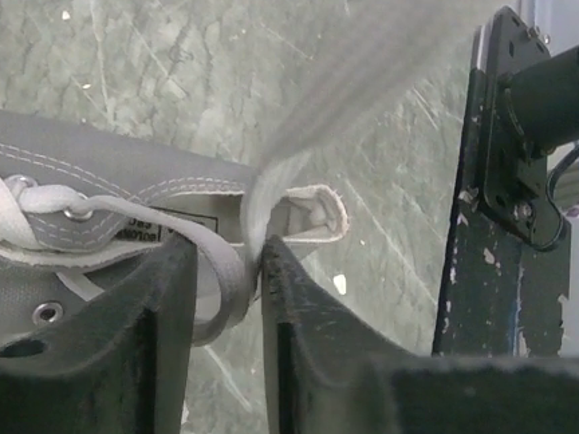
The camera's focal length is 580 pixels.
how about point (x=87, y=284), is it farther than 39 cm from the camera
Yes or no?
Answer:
No.
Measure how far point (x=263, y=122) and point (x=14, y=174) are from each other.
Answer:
The vector from point (x=263, y=122) to point (x=14, y=174) has a length of 15.5 cm.
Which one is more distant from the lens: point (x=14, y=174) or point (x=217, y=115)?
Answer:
Depth comparison of point (x=14, y=174) and point (x=217, y=115): the farther is point (x=217, y=115).
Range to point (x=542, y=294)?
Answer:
The distance from the camera to point (x=542, y=294) is 40.8 cm.
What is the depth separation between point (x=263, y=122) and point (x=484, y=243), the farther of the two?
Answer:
Relative to point (x=263, y=122), point (x=484, y=243) is further back by 9.3 cm.
